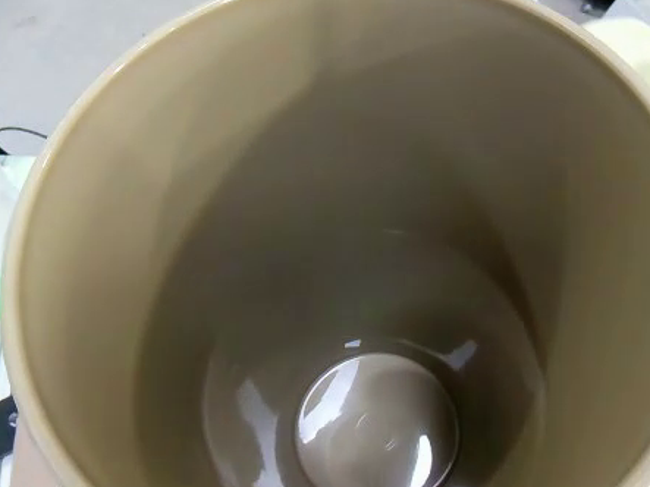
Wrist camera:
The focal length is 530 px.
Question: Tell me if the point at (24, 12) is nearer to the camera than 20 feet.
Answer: yes

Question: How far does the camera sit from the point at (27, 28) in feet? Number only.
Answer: 6.0

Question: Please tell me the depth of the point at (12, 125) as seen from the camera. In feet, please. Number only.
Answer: 5.2

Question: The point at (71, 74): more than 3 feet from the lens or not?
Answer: yes

